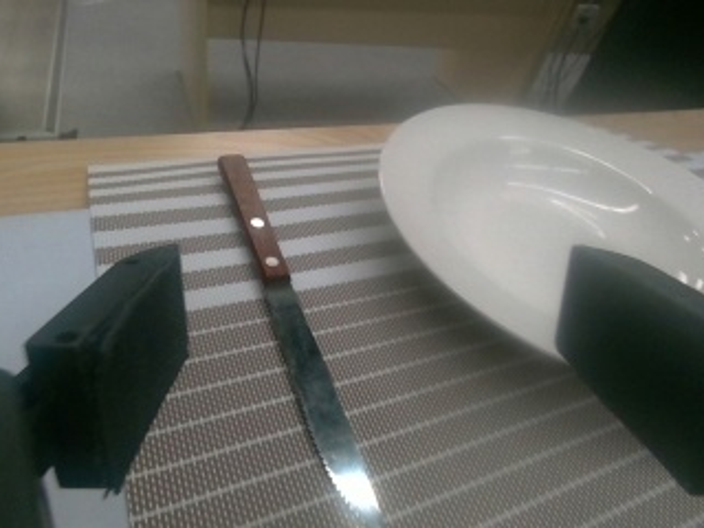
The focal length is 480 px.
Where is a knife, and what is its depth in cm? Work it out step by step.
Location: (291, 320)
Opposite edges: (280, 348), (313, 335)
Apparent size = √((313 - 280)² + (348 - 335)²) = 35 px
Physical size ≈ 1.5 cm
Distance = focal length × physical size / apparent size = 480 × 1.5 / 35 = 20.6 cm
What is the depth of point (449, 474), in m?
0.171
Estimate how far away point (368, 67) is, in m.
2.196
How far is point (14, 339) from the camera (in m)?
0.181
